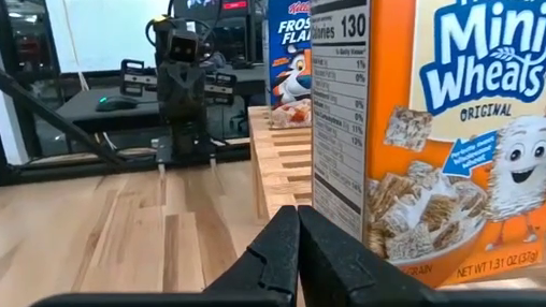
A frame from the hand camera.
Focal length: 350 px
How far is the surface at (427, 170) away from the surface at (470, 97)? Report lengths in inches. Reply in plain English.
0.9 inches or so.
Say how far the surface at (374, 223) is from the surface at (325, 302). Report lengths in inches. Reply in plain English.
Just about 1.4 inches.
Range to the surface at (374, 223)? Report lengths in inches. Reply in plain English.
Maybe 4.0 inches.
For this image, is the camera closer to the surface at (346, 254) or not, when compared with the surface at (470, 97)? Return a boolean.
True
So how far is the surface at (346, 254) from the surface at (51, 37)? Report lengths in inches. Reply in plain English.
Best guess: 138.5 inches.
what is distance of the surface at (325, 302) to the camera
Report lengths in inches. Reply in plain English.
Looks like 2.9 inches.
